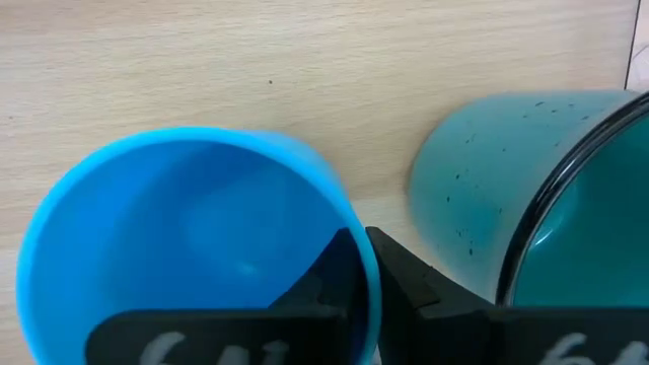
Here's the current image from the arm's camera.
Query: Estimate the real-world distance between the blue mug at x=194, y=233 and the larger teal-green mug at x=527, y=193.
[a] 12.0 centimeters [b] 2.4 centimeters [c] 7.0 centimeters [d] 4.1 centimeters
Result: a
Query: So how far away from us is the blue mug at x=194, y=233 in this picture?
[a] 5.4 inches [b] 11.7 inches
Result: a
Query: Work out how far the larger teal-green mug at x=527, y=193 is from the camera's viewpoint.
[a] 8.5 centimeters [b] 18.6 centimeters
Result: a
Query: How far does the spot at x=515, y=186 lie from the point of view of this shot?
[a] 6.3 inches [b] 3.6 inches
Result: b
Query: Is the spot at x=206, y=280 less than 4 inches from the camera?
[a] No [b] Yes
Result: a
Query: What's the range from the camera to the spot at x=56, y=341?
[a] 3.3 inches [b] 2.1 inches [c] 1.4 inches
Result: a
